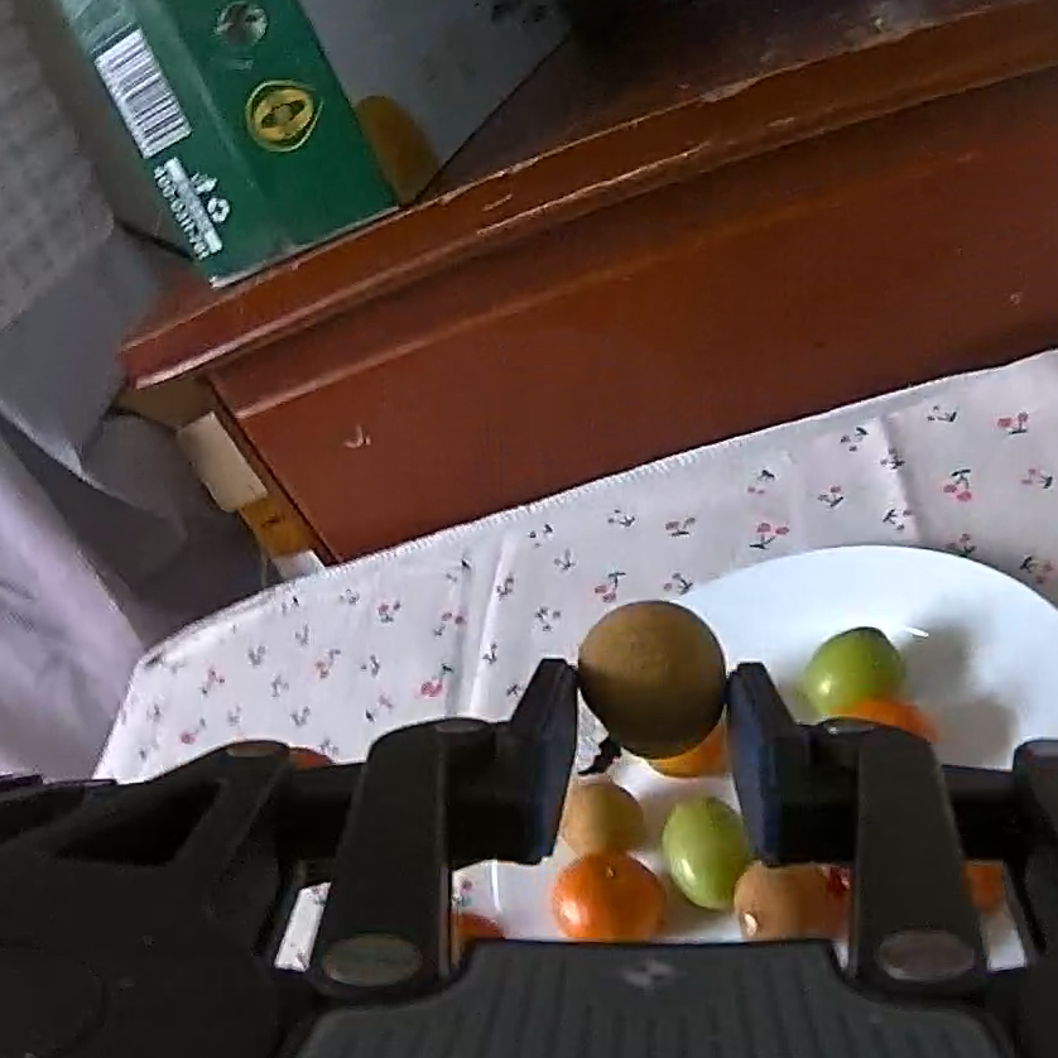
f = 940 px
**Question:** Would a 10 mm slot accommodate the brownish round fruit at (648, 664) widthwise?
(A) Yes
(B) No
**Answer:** B

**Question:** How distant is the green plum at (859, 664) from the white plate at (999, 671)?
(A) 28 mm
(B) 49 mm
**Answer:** B

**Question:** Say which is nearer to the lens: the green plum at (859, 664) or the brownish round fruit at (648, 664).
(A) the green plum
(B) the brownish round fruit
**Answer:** B

